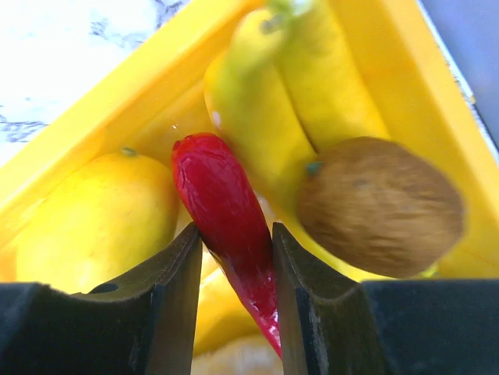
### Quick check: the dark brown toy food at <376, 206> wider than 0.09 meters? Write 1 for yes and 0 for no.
0

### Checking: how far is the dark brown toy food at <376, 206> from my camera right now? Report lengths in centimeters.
10.8

